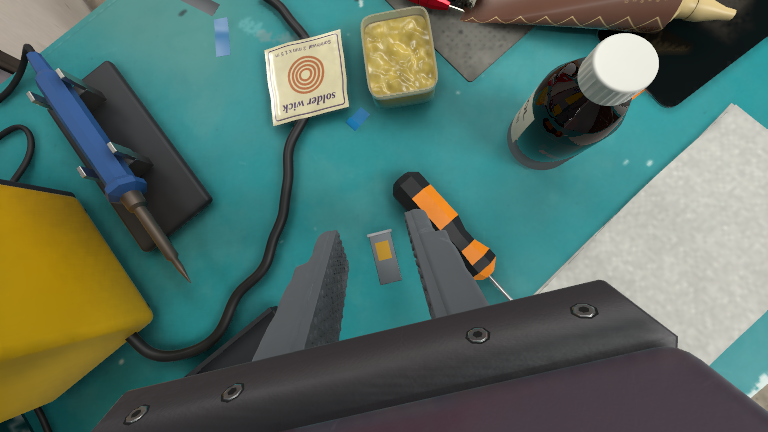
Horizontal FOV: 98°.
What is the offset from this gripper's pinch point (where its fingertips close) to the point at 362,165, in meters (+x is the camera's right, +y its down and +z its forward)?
(-0.011, -0.049, 0.050)

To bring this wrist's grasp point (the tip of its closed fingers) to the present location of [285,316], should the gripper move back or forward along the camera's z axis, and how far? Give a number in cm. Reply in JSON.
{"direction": "back", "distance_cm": 7.5}

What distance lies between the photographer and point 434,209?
0.205 meters

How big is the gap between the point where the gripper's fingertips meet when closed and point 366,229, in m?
0.045

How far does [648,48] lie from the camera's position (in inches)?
5.32

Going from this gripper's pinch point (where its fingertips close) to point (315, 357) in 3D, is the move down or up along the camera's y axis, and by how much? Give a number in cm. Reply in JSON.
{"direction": "down", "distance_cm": 1.7}

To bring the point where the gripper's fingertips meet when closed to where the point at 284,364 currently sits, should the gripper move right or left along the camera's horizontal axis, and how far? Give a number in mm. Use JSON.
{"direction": "left", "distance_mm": 17}

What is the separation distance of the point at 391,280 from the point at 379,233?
0.106ft

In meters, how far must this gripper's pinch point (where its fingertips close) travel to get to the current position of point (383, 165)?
0.069

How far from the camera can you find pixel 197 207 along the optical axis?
0.233 meters

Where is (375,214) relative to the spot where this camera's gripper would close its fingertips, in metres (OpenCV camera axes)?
(-0.001, -0.014, 0.045)

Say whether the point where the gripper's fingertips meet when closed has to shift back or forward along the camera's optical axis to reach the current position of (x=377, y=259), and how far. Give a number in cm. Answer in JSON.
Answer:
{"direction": "forward", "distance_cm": 4.1}

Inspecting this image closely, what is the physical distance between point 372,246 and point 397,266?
22 mm

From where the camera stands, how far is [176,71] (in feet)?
0.836

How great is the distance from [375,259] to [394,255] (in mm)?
13

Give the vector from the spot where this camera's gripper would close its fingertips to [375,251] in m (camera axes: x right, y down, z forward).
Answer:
(-0.001, 0.011, 0.041)

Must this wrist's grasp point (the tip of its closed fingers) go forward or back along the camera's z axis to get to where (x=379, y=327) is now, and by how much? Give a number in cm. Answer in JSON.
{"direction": "forward", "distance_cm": 3.6}

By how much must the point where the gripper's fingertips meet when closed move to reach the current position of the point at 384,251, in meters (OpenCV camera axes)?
(0.005, 0.011, 0.041)

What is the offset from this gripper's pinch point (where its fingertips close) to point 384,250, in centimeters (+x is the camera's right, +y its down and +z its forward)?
(0.5, 1.0, 4.1)

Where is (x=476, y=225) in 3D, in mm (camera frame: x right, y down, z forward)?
(62, 6, 224)
